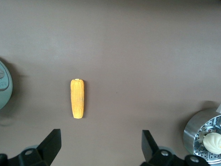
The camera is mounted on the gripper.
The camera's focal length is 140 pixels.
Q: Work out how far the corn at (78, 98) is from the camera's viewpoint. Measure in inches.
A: 21
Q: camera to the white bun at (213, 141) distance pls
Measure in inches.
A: 20
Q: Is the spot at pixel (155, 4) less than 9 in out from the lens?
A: No.
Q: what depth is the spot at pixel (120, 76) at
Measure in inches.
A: 22
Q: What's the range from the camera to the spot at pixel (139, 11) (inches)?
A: 21
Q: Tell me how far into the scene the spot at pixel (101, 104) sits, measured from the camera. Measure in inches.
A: 22
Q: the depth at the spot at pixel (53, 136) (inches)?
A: 5
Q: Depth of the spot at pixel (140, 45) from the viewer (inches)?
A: 21
